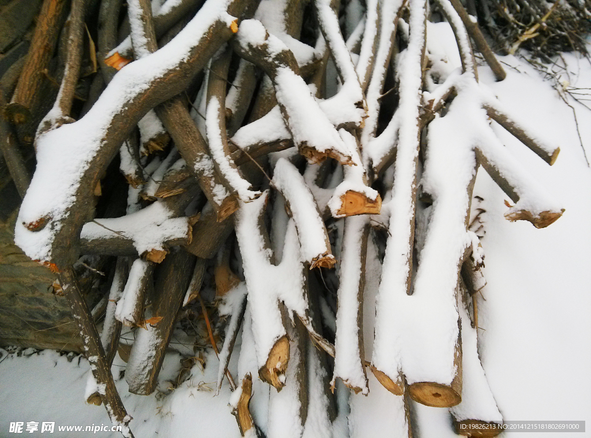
A gripper closing on the thin twig at pixel (214, 342) needs an opening of about 9 mm.
Along the camera's viewing axis, the thin twig at pixel (214, 342) is 850 mm out.
